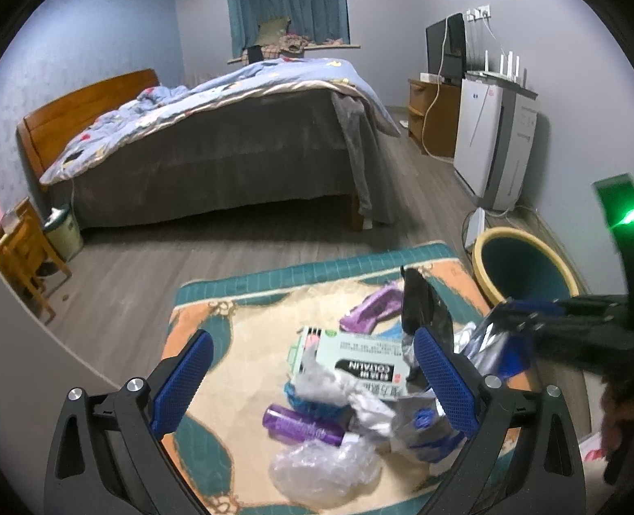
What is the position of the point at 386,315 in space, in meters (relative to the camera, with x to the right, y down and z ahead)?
(0.100, 0.084, 0.347)

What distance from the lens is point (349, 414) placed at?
23.5cm

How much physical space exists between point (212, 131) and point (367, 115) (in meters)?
0.497

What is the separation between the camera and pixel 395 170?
4.133ft

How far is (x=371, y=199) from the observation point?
79.1cm

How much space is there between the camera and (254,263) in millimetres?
799

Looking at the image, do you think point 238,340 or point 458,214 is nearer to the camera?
point 238,340

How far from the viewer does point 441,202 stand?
1.005 m

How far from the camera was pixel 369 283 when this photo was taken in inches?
15.42

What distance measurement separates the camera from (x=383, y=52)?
2136mm

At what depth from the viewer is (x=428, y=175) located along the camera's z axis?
1.208 metres

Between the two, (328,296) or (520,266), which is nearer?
(328,296)

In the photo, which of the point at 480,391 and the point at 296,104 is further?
the point at 296,104

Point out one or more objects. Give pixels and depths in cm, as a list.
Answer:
- pale green box (354,358): 25.7 cm
- purple packet (370,313): 34.1 cm
- bubble wrap wad (323,467): 17.1 cm
- purple tube (302,427): 22.2 cm
- rug (216,301): 38.2 cm

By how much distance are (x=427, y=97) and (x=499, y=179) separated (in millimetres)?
737

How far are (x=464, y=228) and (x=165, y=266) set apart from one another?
1.153m

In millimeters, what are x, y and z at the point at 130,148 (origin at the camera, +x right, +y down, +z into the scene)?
(-761, -448, 746)

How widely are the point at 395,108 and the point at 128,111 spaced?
110.58 inches
